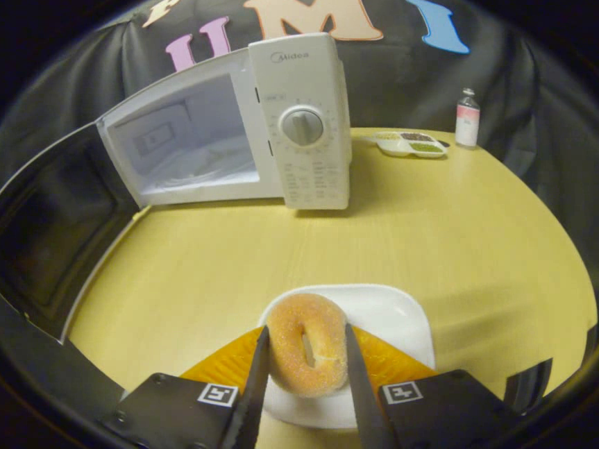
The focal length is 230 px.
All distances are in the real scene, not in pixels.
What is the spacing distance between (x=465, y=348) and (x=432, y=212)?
201 mm

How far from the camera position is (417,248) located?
0.217 meters

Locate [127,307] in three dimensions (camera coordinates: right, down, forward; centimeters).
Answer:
(-22.7, 11.8, 20.6)

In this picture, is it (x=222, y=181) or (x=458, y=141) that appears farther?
(x=458, y=141)

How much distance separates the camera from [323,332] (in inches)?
4.83

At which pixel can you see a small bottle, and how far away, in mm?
[468,119], 359 mm

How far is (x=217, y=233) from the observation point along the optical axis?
293 mm

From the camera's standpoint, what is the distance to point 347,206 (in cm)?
27.1

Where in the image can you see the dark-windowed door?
(48,232)

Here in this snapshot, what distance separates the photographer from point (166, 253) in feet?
0.910

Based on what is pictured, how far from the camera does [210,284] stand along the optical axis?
0.733 ft

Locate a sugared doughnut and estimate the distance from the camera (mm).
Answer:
(306,352), 116 mm

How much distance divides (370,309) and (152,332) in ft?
0.753

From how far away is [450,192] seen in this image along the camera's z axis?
289 millimetres

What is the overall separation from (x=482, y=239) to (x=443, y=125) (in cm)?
52.3

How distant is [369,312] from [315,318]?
0.209ft

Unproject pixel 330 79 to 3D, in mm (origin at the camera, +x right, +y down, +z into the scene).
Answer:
(26, -151, 161)

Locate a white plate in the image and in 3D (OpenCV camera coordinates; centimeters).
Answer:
(395, 316), at (8.0, 8.6, 15.9)

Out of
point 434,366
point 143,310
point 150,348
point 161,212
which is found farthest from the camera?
point 161,212

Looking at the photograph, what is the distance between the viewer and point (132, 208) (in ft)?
1.149

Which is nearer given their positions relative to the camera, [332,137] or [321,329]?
[321,329]
